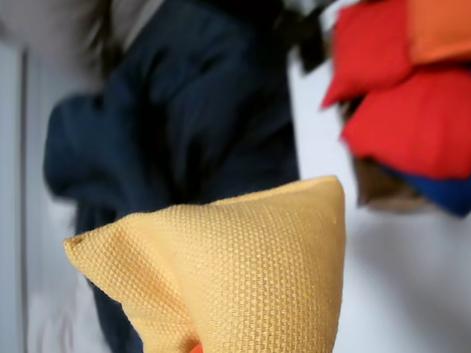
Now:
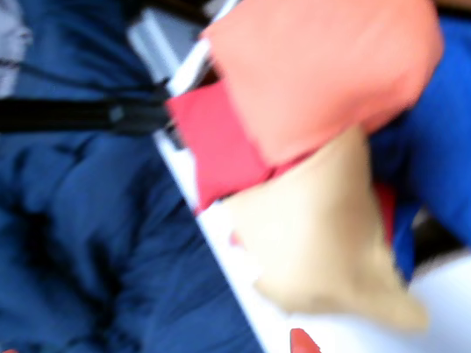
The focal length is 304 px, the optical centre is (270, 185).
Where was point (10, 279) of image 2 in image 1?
[123, 148]
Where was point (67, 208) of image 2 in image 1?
[182, 110]
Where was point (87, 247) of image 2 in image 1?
[187, 145]
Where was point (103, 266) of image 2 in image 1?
[193, 166]
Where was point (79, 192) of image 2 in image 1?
[195, 99]
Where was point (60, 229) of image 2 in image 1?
[171, 125]
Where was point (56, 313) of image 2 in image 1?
[147, 188]
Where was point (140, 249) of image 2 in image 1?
[228, 162]
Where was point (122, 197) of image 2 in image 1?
[228, 114]
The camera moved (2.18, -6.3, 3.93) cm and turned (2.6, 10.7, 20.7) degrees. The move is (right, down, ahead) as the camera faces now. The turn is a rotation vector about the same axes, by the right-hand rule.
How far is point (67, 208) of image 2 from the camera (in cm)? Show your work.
Same point in image 1: (182, 110)
Lens distortion: small
With the camera's turn undone = (182, 110) rotated by (-2.6, -10.7, -20.7) degrees = (98, 168)
Shift in y = 168 - 208 = -40 px
Pixels from centre = 168 - 185 = -17 px
Depth = (focal length · move down - pixels from centre · move ahead) / shift = (304 · (-6.3) - (-17) · 3.93) / (-40) = (-1915.2 - (-66.81)) / (-40) = -1848.39 / (-40) = 46.2 cm
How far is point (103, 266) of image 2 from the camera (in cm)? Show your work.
Same point in image 1: (193, 166)
Lens distortion: small
With the camera's turn undone = (193, 166) rotated by (-2.6, -10.7, -20.7) degrees = (131, 220)
Shift in y = 220 - 266 = -46 px
Pixels from centre = 220 - 185 = 35 px
Depth = (focal length · move down - pixels from centre · move ahead) / shift = (304 · (-6.3) - 35 · 3.93) / (-46) = (-1915.2 - 137.55) / (-46) = -2052.75 / (-46) = 44.6 cm
